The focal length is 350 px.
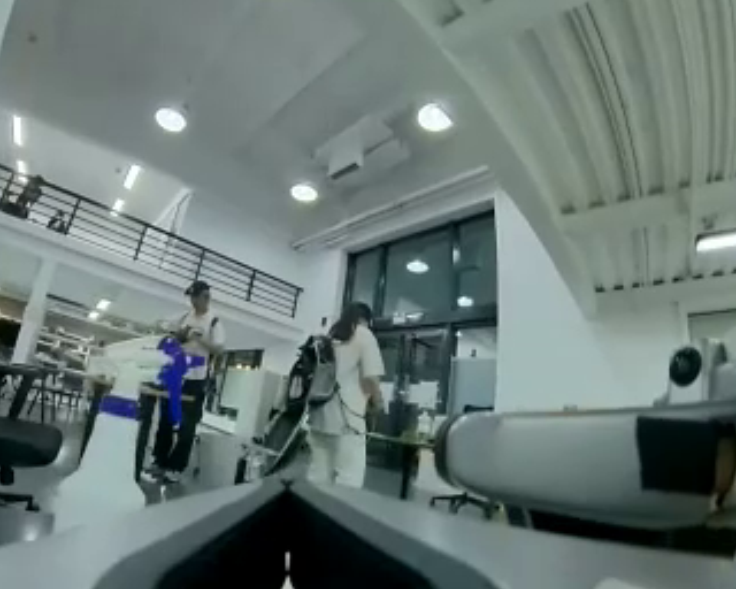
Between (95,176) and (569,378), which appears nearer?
(569,378)

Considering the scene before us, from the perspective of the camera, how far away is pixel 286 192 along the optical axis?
669.5cm

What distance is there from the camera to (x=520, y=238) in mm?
4916

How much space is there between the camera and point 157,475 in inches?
83.28

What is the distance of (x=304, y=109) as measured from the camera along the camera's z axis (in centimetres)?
500.3

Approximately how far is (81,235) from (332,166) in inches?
169.24

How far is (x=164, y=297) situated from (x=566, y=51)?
565.4 cm

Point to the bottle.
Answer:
[171, 378]

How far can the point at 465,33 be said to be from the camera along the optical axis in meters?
1.338

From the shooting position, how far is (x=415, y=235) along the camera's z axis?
6615mm

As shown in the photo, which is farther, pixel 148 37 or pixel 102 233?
pixel 102 233

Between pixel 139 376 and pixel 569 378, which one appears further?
pixel 569 378

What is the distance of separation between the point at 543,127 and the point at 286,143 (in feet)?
15.202

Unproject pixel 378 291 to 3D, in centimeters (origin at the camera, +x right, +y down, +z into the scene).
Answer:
(20.1, -6.7, 666.8)

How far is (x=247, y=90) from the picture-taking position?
4.652 metres

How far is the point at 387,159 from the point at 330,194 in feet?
4.745

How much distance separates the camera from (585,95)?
5.535 ft

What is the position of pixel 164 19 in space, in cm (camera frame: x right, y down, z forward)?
(-245.7, -373.1, 341.9)
